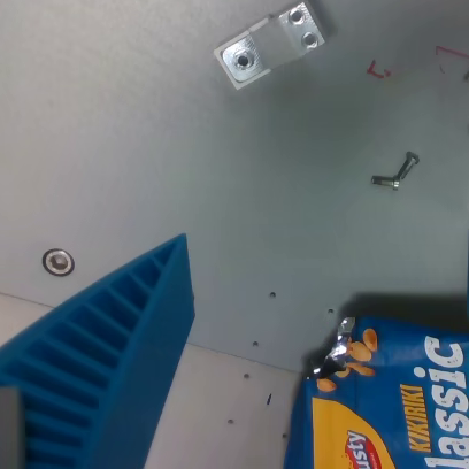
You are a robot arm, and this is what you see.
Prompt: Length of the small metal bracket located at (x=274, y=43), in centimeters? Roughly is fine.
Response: It's 5 centimeters long.

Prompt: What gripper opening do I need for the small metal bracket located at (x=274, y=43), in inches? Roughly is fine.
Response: Maybe 1 inch.

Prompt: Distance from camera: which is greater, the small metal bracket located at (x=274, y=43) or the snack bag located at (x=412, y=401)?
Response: The snack bag.

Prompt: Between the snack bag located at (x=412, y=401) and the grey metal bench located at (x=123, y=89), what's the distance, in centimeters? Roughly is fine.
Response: approx 23 centimeters

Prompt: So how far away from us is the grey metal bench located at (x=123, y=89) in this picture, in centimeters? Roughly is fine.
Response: Close to 36 centimeters.

